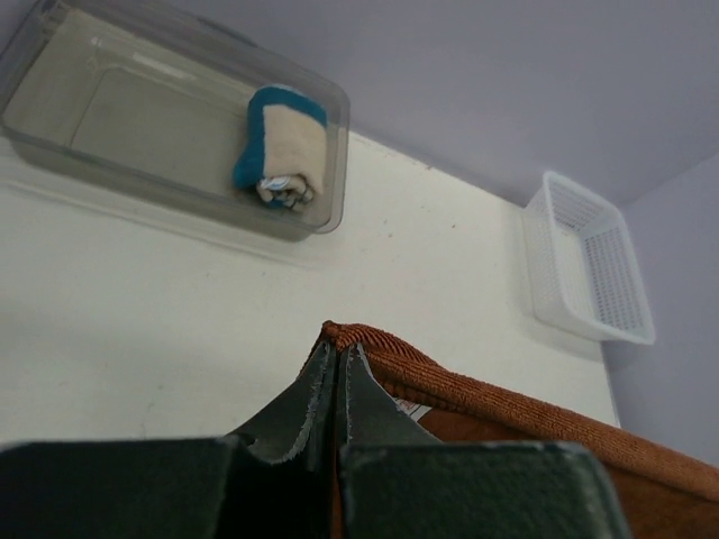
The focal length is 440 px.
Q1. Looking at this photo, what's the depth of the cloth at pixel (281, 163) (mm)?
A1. About 608 mm from the camera.

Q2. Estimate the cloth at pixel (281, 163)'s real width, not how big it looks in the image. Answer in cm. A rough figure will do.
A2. About 11 cm across.

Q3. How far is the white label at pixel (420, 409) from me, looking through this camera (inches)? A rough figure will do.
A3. Looks like 7 in.

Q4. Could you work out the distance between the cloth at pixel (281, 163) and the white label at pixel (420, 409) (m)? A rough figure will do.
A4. Approximately 0.51 m.

